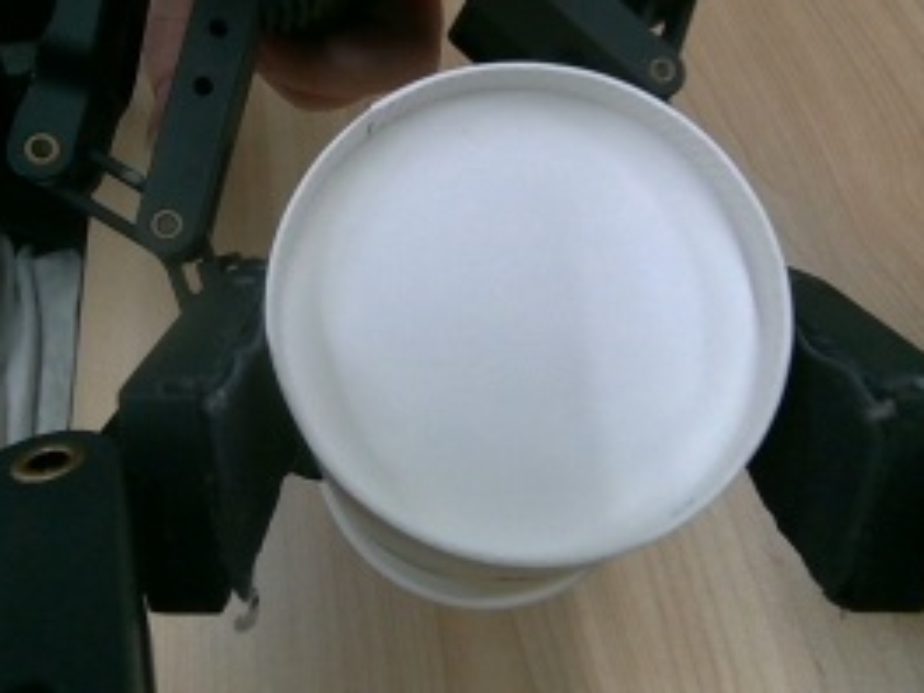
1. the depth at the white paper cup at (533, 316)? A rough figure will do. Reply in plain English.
Roughly 0.08 metres from the viewpoint.
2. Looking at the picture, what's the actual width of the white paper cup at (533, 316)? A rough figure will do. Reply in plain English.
Probably around 0.05 metres.
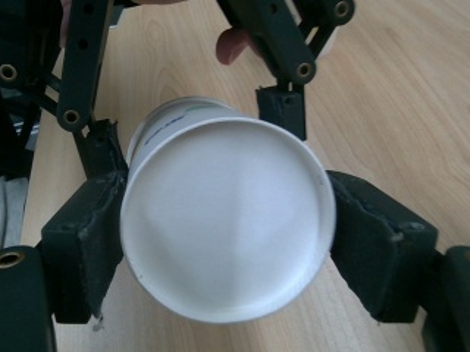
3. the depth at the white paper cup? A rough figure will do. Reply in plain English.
Roughly 0.08 metres from the viewpoint.
